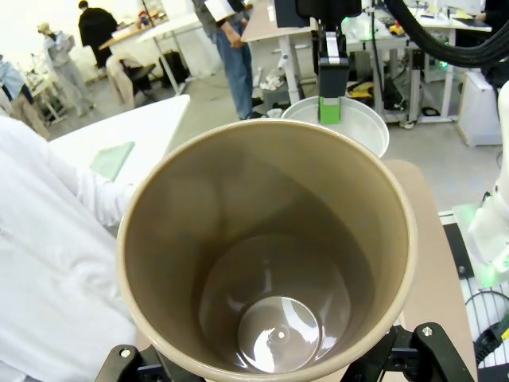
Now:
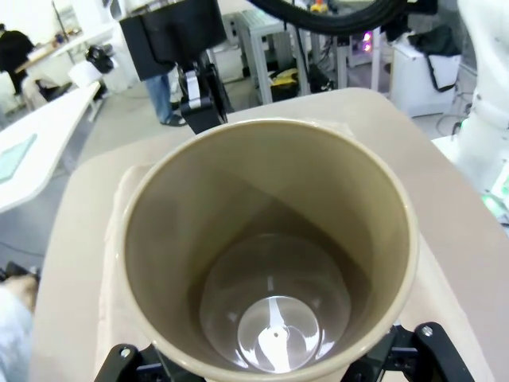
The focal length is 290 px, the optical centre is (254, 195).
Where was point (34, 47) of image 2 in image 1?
[118, 26]
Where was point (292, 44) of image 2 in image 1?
[370, 57]
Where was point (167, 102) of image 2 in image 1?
[248, 97]
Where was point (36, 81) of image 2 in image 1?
[121, 60]
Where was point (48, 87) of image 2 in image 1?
[132, 67]
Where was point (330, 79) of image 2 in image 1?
[403, 97]
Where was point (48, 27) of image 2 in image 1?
[133, 8]
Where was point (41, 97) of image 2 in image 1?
[125, 76]
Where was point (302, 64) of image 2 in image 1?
[377, 78]
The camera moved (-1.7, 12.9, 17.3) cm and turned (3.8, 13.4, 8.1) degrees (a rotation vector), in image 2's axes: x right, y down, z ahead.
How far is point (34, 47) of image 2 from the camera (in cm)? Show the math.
In image 1: (118, 26)
Lens distortion: too large to triangulate
Depth: about 272.4 cm
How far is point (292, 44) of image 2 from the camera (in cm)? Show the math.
In image 1: (370, 57)
Lens distortion: too large to triangulate
Depth: about 204.6 cm
